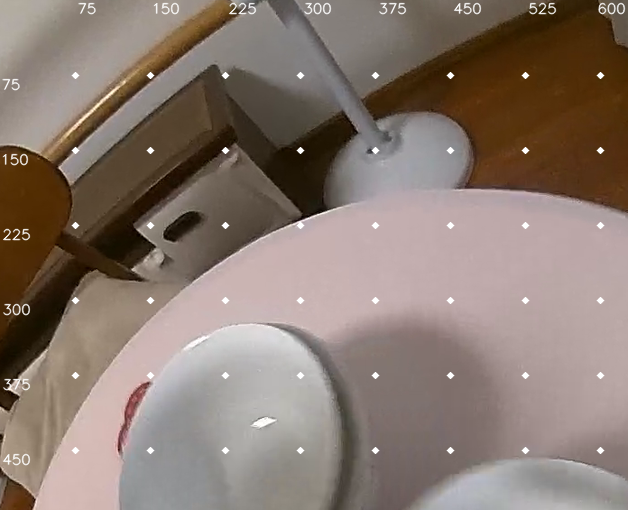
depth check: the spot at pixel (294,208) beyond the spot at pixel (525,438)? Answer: Yes.
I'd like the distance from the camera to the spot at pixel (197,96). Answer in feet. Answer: 4
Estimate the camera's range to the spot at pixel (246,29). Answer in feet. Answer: 4
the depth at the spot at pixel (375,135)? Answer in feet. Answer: 4
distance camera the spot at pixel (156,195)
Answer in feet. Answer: 4
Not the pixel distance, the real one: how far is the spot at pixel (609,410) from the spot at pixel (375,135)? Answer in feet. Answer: 4
